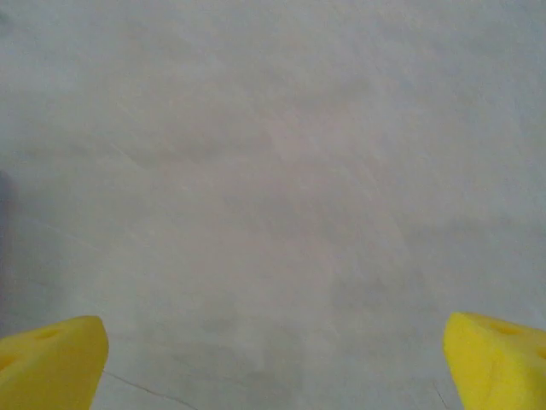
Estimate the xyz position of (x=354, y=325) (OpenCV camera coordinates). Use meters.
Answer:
(0.052, 0.073, 0.204)

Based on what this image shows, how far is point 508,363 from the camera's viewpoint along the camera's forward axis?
0.228 ft

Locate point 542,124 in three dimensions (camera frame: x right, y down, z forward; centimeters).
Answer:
(23.2, -6.9, 28.2)

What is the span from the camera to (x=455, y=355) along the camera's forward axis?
8.9cm

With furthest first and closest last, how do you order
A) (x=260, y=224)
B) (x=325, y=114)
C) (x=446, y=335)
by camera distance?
(x=325, y=114) > (x=260, y=224) > (x=446, y=335)

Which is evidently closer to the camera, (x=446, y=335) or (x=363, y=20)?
(x=446, y=335)

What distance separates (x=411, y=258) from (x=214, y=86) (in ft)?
0.596

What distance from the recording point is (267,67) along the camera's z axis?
0.253 meters

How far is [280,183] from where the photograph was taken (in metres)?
0.225

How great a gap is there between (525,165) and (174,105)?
10.84 inches

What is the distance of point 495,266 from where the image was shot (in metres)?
0.232

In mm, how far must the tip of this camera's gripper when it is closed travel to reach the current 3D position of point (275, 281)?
112

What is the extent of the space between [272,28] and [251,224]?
0.162 m

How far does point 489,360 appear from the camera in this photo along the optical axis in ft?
0.247

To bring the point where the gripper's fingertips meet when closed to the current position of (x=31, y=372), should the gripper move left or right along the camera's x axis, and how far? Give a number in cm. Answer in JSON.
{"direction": "left", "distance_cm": 4.9}

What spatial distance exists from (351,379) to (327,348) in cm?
2.2

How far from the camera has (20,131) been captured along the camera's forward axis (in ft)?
0.680

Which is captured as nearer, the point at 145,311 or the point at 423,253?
the point at 145,311

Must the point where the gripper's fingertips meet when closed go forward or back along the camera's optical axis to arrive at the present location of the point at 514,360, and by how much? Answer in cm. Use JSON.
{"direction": "back", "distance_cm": 2.5}

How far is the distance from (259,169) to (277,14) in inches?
5.51

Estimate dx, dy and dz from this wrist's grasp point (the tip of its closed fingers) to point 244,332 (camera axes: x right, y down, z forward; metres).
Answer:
(-0.016, 0.038, 0.100)

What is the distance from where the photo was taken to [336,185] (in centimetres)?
23.1

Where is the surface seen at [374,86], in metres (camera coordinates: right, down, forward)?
(0.084, -0.095, 0.264)

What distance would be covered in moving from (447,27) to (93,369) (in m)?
0.360

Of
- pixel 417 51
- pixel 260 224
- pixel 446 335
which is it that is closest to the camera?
pixel 446 335

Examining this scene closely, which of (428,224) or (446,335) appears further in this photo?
(428,224)

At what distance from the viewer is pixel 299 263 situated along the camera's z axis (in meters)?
0.210
